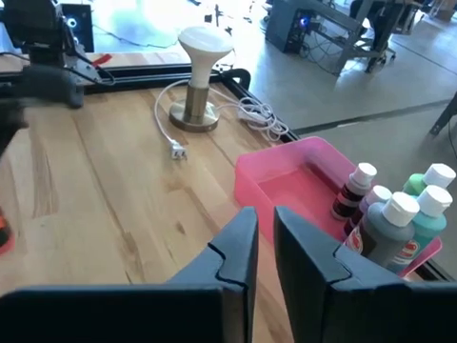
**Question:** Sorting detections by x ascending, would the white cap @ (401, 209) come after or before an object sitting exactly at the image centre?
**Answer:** After.

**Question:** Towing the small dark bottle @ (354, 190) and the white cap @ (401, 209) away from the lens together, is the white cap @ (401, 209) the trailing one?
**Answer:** Yes.

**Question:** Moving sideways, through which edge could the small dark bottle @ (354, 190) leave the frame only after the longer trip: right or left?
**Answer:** Left.

